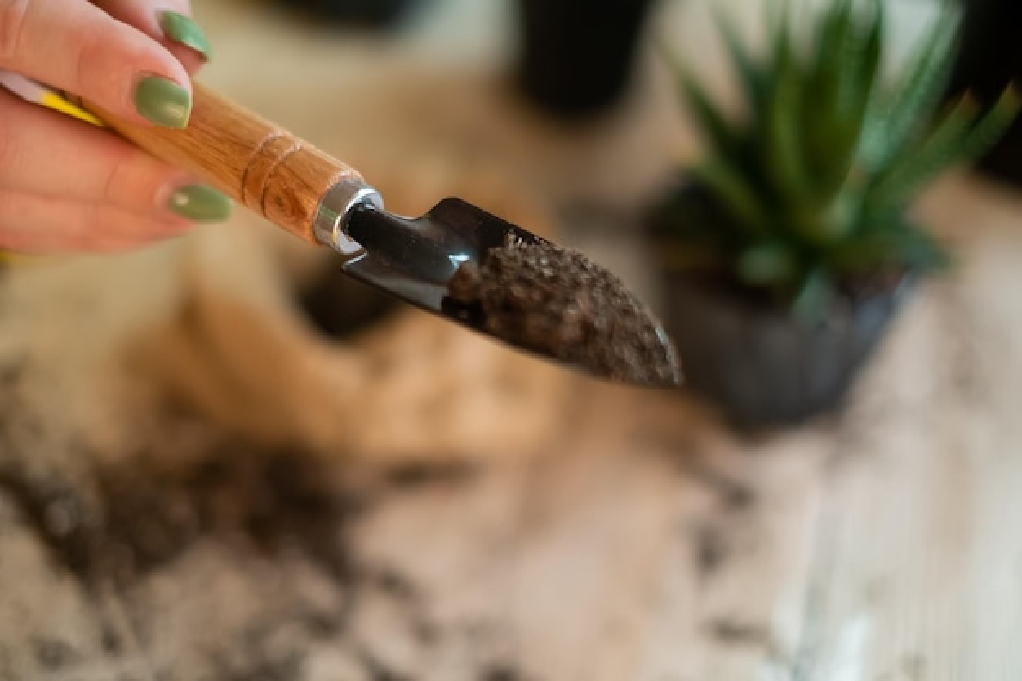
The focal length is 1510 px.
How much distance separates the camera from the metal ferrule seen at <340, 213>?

~35.3 centimetres

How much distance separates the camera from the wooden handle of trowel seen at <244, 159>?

~36.4 centimetres

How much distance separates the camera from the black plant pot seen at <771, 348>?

~50.1 centimetres

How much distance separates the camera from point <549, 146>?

~65.3 centimetres

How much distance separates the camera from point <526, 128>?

~66.1 centimetres

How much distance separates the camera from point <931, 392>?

~54.5 centimetres

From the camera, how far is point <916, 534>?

~49.5 centimetres

